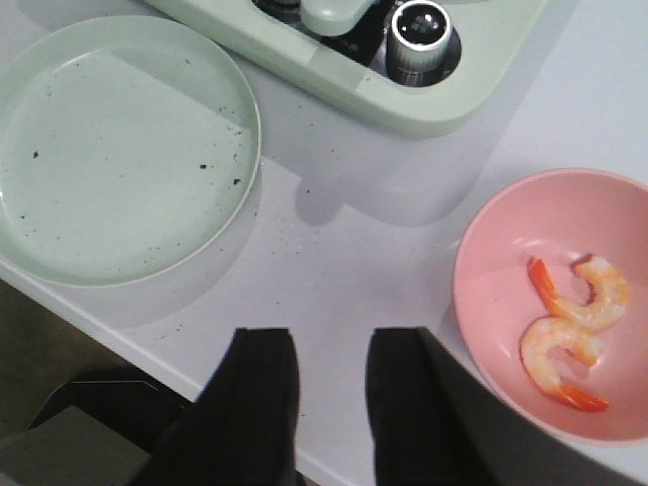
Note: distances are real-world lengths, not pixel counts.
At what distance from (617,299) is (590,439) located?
0.094m

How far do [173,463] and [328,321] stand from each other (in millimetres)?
231

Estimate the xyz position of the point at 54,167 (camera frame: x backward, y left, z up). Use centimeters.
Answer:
(-32.6, 17.3, 4.1)

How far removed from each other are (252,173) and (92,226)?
4.17 inches

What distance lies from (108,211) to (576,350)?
0.287 meters

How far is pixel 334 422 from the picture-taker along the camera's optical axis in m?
0.286

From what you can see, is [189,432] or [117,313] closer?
[189,432]

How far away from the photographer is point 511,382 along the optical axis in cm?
26.7

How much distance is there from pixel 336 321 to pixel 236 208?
9.3cm

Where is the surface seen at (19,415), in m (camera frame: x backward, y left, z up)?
(-1.055, 0.632, -0.387)

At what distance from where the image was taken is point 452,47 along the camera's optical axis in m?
0.280

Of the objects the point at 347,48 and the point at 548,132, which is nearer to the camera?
the point at 347,48

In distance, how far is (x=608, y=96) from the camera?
0.341 m

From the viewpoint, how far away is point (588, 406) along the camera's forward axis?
0.258 metres

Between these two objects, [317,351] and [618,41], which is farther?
[618,41]

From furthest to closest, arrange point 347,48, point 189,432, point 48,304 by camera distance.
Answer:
point 48,304
point 347,48
point 189,432

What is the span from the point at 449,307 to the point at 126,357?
7.70 inches

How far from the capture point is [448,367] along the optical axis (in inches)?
3.66

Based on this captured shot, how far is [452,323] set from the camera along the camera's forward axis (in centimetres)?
29.9

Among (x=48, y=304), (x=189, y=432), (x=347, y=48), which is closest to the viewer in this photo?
(x=189, y=432)

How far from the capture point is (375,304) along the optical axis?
0.995 feet

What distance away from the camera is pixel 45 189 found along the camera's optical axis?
0.321 metres

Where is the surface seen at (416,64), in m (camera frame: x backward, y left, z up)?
(-0.270, -0.052, 0.090)
